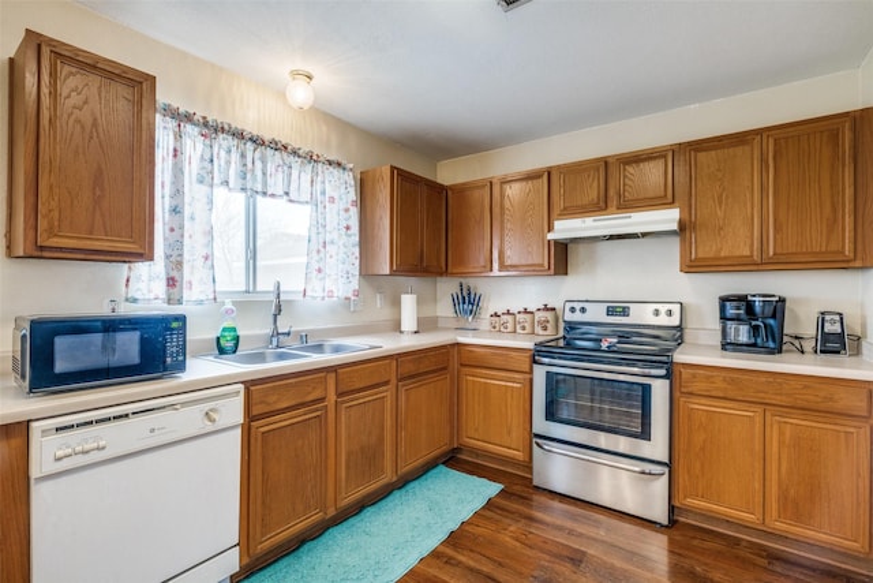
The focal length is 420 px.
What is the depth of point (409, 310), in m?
3.277
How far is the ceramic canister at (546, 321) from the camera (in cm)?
322.3
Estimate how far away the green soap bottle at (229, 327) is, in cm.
224.4
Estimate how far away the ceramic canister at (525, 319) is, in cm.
330.9
